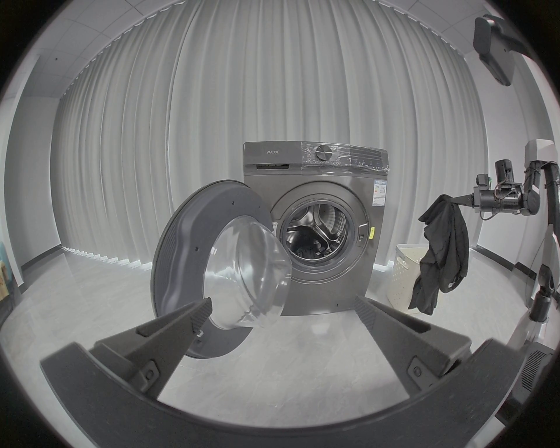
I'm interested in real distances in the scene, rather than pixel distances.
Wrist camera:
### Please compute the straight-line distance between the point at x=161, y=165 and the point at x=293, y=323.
131.3 cm

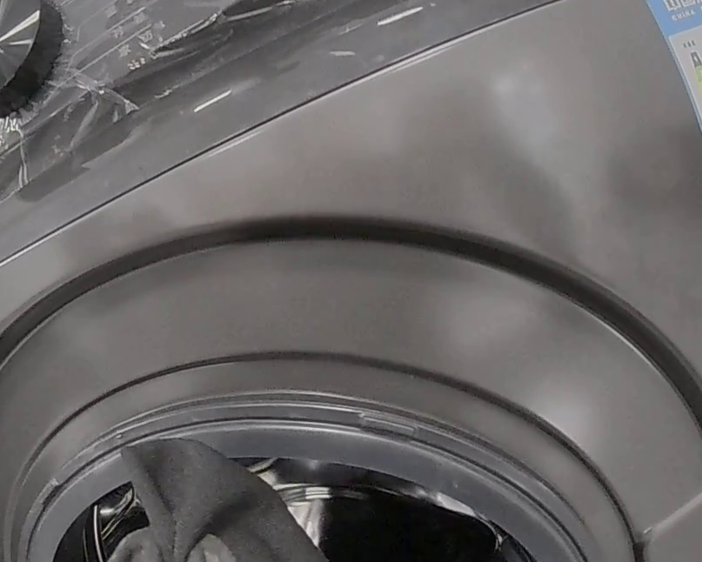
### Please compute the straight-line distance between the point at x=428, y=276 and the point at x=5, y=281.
17.2 cm

